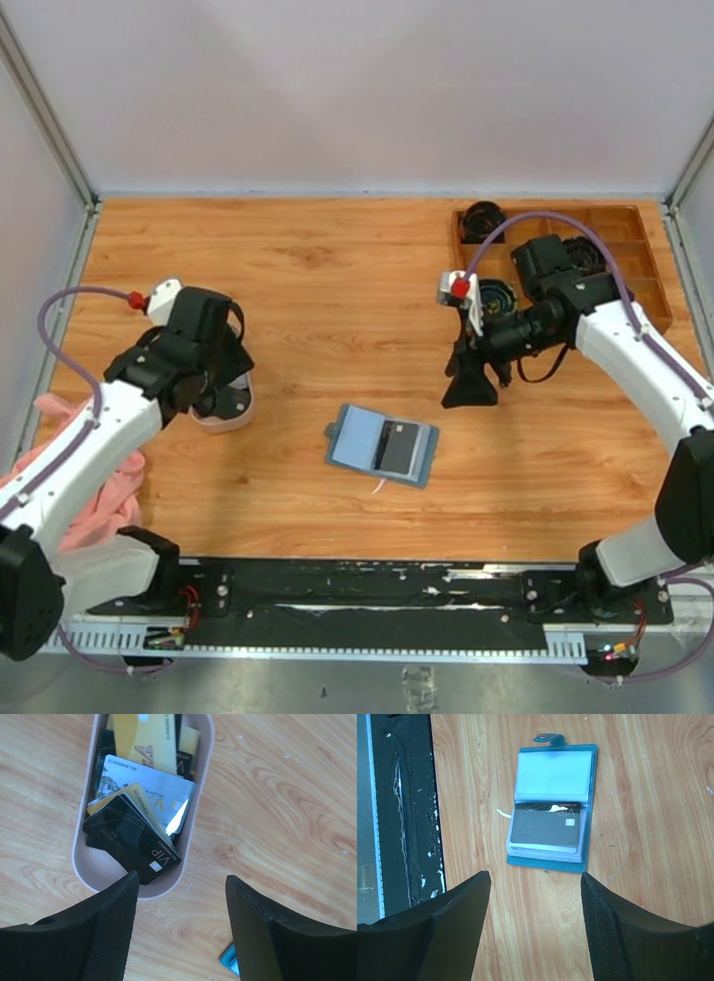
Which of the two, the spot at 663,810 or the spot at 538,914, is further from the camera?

the spot at 538,914

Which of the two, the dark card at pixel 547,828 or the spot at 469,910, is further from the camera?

the dark card at pixel 547,828

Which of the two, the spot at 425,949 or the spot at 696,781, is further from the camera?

the spot at 696,781

